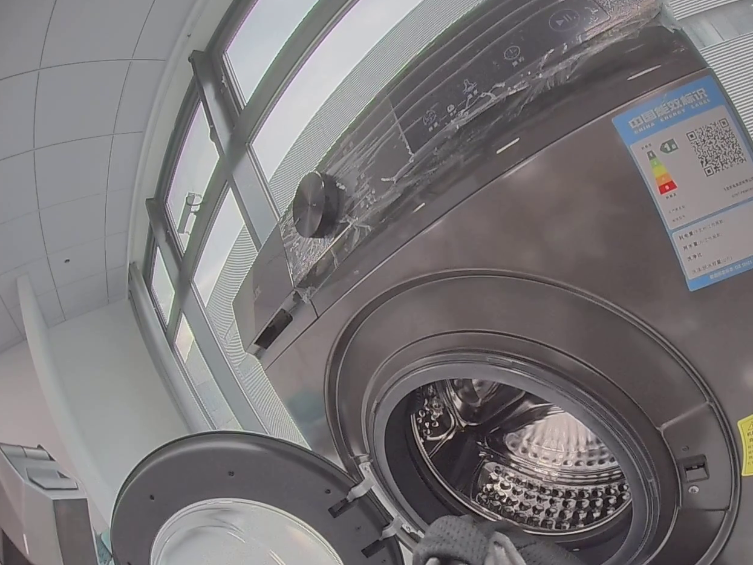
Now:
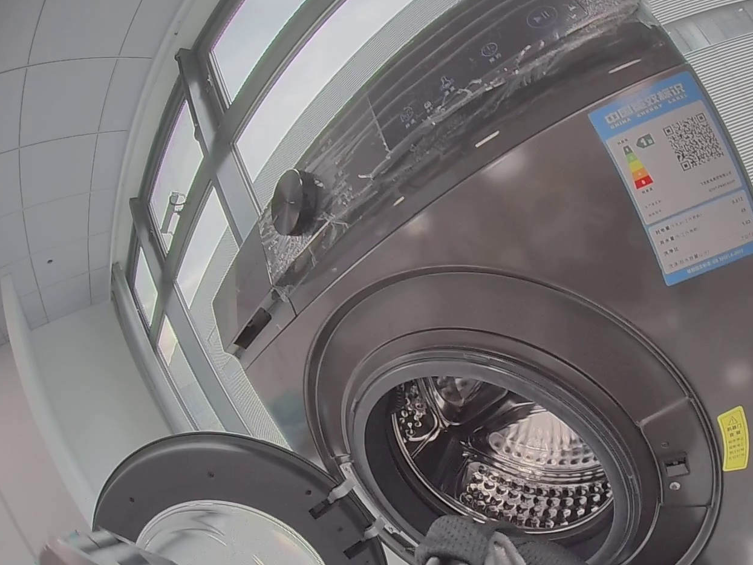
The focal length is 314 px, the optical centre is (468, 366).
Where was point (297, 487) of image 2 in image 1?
[316, 486]
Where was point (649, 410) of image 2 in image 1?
[669, 414]
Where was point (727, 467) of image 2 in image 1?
[746, 472]
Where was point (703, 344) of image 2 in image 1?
[725, 349]
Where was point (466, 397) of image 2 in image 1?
[483, 397]
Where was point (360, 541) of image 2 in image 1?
[378, 540]
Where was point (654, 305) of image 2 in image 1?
[673, 308]
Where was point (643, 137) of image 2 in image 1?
[666, 142]
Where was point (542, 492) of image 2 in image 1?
[559, 493]
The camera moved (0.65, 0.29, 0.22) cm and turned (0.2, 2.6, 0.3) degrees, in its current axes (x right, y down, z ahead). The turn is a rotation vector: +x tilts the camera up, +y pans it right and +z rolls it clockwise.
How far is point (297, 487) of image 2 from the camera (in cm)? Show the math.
Same point in image 1: (316, 486)
Lens distortion: too large to triangulate
Depth by eye ≈ 35.9 cm
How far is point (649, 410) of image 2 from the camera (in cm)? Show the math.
Same point in image 1: (669, 414)
Lens distortion: too large to triangulate
Depth by eye ≈ 20.7 cm
